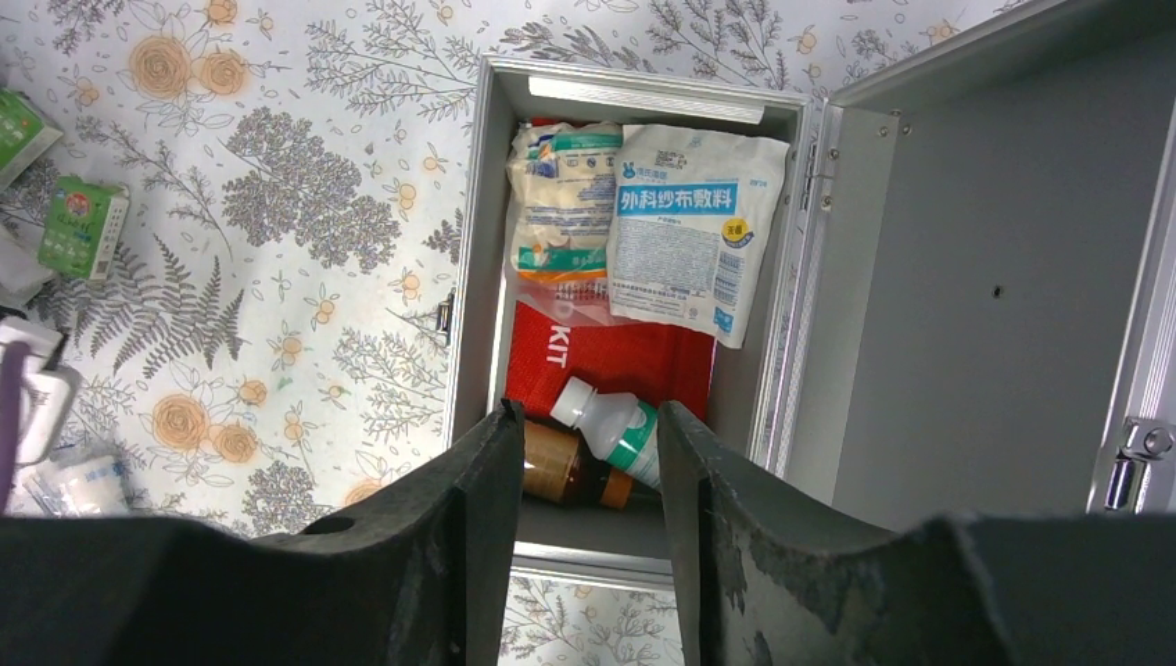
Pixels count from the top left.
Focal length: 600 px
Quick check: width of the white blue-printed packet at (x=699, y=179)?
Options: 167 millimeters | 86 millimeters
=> 86 millimeters
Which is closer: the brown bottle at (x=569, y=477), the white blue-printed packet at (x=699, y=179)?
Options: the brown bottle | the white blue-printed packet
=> the white blue-printed packet
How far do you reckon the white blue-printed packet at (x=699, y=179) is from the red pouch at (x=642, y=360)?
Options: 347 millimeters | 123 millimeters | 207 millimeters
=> 123 millimeters
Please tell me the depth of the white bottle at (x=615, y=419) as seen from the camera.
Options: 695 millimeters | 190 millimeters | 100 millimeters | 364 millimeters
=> 364 millimeters
